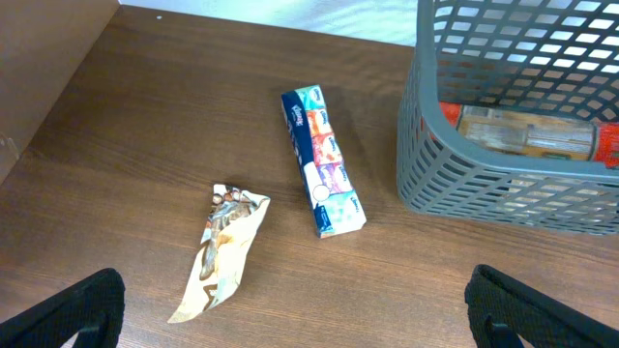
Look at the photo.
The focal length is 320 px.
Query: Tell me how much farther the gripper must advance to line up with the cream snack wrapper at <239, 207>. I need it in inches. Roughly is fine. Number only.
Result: 13
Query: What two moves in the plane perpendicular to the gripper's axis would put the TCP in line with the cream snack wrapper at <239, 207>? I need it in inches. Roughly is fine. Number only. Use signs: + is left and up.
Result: (4, -7)
